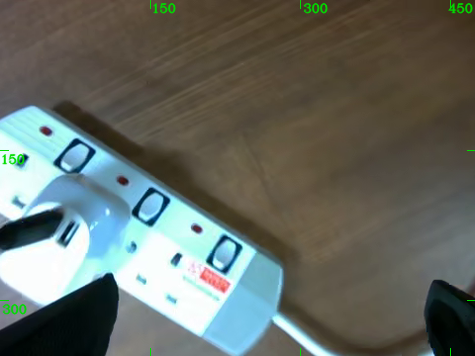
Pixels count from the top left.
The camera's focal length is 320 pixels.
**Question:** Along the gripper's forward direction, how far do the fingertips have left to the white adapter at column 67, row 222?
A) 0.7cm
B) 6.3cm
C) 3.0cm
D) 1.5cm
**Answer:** B

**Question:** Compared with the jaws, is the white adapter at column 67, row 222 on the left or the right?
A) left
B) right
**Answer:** A

